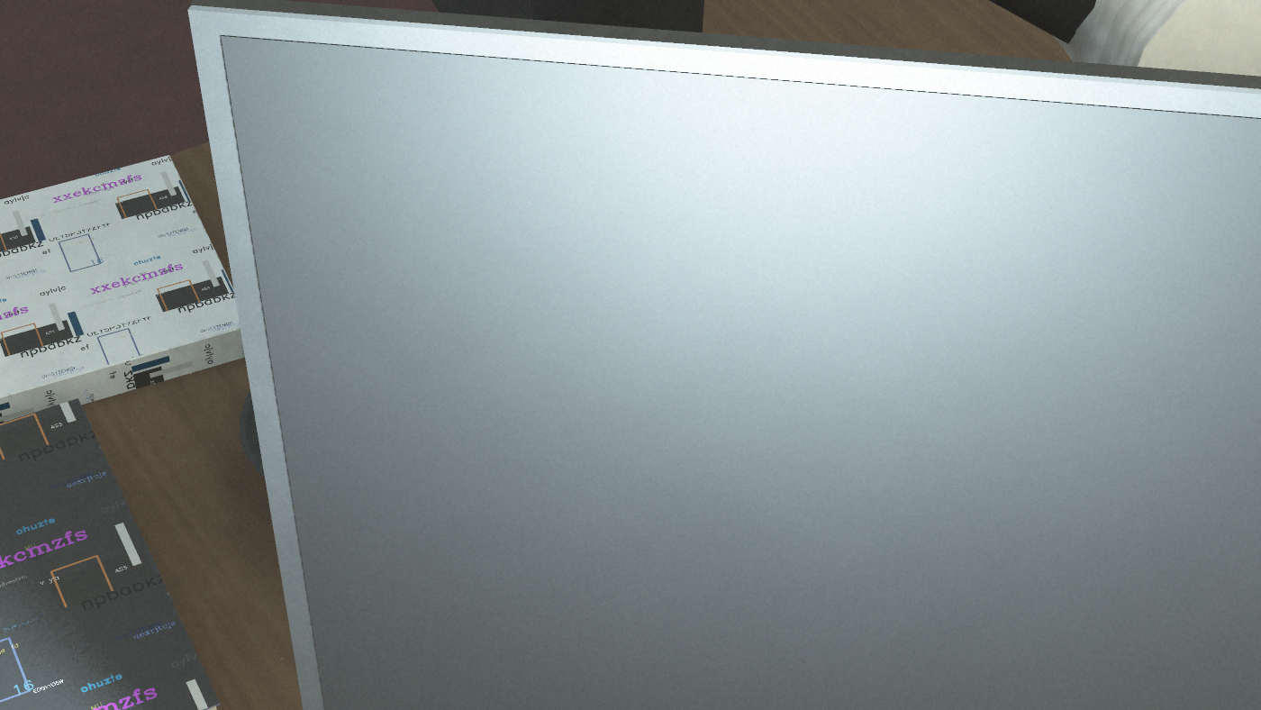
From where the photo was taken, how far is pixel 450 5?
135.4 centimetres

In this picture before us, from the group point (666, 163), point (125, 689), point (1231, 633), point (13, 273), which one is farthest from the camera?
point (13, 273)

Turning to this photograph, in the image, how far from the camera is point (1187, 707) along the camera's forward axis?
0.836m

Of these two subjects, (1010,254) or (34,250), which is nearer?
(1010,254)

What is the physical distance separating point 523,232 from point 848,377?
0.366 ft

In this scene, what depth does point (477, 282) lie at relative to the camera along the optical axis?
75.0cm

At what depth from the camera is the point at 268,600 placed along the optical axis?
46.34 inches

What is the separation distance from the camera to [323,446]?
2.662ft

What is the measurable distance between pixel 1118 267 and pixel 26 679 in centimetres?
60.1

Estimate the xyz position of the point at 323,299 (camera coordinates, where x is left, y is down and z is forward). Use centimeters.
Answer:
(9.7, -1.8, 76.5)

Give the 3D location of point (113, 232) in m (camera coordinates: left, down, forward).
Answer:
(0.290, -0.069, 1.349)

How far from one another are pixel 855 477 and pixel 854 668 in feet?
0.314

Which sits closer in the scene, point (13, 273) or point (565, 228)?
point (565, 228)

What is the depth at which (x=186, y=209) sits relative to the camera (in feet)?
4.472

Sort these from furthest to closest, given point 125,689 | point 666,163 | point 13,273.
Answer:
point 13,273 → point 125,689 → point 666,163

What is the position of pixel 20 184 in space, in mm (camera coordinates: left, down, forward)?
(602, -168, 2376)

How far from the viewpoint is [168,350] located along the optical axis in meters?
1.279

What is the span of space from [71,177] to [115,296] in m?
1.117

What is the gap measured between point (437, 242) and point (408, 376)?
6.0 centimetres

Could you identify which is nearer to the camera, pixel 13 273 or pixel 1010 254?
pixel 1010 254

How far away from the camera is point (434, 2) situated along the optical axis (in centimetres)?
136.1

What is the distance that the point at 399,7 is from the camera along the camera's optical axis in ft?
8.497

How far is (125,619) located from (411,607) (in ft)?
1.017
